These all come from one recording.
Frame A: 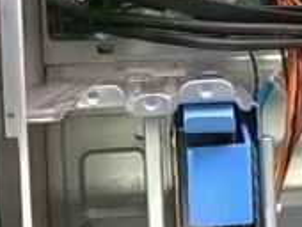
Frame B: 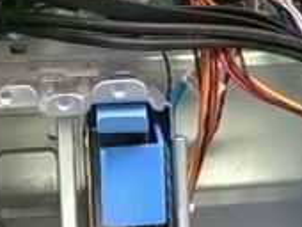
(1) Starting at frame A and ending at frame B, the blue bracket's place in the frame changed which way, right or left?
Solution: left
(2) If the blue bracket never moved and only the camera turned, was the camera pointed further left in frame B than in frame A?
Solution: no
